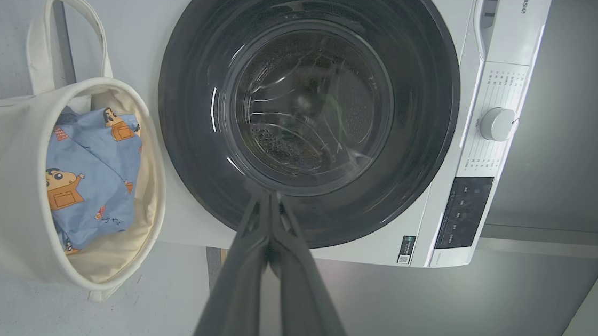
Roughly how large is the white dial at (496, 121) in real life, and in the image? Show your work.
Physical span ≈ 5.8 cm
Endpoints: (493, 140), (499, 107)
Span in pixels = √((499 − 493)² + (140 − 107)²) = 34 px
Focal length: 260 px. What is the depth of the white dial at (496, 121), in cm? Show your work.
Depth = focal length × physical span ÷ span in pixels = 260 × 5.8 ÷ 34 = 44.4 cm
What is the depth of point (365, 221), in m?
0.473
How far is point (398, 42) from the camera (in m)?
0.403
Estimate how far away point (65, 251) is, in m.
0.326
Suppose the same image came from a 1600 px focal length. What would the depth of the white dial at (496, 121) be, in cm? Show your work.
Depth = focal length × physical span ÷ span in pixels = 1600 × 5.8 ÷ 34 = 272.9 cm
